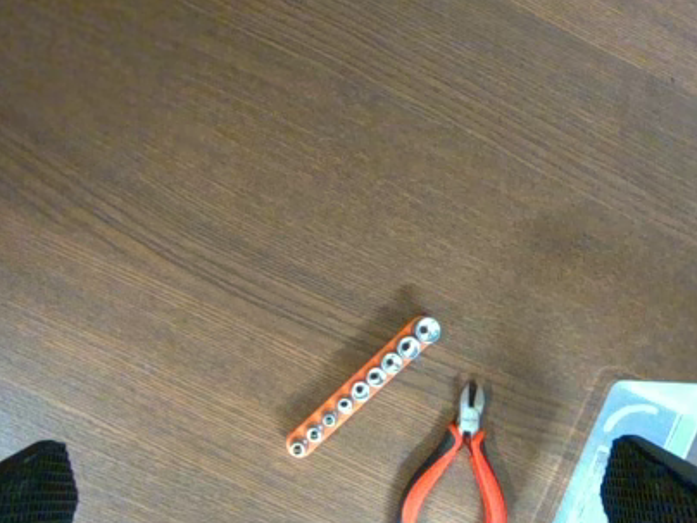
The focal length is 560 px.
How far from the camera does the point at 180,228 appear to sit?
0.361 metres

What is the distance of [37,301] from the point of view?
0.348 m

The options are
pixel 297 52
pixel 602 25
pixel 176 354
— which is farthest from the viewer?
pixel 602 25

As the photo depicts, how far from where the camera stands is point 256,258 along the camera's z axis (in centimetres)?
36.4

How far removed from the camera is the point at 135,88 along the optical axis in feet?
1.213

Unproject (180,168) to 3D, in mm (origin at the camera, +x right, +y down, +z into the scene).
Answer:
(-110, -61, 366)

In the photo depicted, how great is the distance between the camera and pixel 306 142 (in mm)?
376

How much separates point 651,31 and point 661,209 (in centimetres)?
13.2

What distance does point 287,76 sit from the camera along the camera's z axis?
380 millimetres

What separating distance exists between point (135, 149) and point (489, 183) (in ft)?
0.777

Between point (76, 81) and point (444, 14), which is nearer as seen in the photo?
point (76, 81)

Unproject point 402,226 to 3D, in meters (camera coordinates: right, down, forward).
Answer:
(0.036, -0.023, 0.376)

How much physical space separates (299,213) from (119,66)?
154mm

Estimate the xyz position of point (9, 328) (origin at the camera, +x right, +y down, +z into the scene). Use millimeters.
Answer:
(-211, 42, 344)

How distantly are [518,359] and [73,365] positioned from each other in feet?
0.939

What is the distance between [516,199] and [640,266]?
99 mm

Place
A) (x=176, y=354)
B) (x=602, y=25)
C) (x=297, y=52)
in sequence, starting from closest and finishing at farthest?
(x=176, y=354), (x=297, y=52), (x=602, y=25)

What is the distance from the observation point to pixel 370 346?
0.365 meters

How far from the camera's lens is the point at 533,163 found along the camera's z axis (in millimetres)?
390

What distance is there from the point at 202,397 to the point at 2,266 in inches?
5.92

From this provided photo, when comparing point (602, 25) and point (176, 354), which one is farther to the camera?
point (602, 25)

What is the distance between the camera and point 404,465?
0.358 meters

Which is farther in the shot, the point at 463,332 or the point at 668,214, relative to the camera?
the point at 668,214
